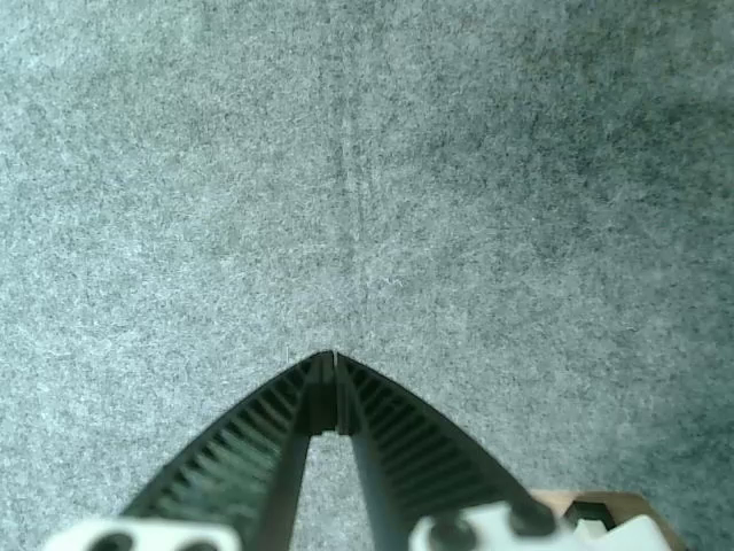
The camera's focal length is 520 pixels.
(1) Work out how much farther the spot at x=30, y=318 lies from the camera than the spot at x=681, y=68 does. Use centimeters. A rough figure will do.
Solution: About 4 centimeters.
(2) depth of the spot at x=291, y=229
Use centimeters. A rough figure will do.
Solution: About 19 centimeters.
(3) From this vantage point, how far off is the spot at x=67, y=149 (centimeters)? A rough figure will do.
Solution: About 20 centimeters.
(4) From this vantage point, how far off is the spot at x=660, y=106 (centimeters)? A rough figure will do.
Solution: About 17 centimeters.
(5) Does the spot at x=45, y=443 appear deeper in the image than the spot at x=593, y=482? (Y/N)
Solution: Y.
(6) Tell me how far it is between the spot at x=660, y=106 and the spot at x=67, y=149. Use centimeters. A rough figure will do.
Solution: About 22 centimeters.
